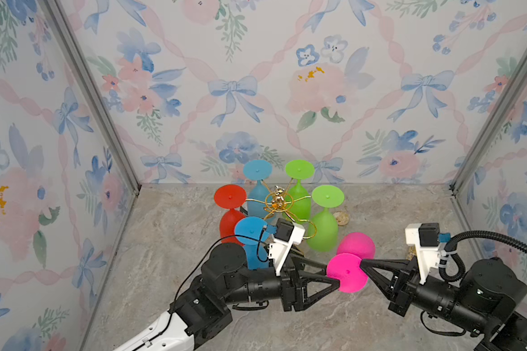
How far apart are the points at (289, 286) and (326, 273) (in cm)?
11.2
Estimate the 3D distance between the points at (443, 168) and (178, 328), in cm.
109.5
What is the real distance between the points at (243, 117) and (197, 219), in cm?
37.0
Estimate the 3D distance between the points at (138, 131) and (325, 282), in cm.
84.0
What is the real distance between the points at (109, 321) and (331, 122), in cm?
87.5
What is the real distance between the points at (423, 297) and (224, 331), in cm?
32.6
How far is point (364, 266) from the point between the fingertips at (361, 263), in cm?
0.8
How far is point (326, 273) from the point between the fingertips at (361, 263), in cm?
7.0
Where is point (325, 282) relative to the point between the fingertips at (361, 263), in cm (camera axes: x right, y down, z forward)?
-6.8, 3.0, -2.7
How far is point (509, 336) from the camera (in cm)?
47.6
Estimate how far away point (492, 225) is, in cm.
107.9
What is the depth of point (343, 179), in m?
1.256
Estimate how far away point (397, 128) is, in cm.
108.9
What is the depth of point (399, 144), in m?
1.138
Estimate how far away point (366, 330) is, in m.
0.898
